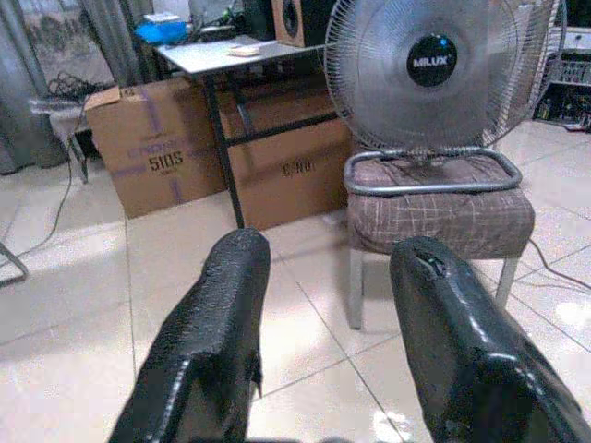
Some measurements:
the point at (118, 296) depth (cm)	127.1
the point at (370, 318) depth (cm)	108.8
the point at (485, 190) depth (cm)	83.2
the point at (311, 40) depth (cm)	103.5
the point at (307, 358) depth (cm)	100.2
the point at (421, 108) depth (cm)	79.5
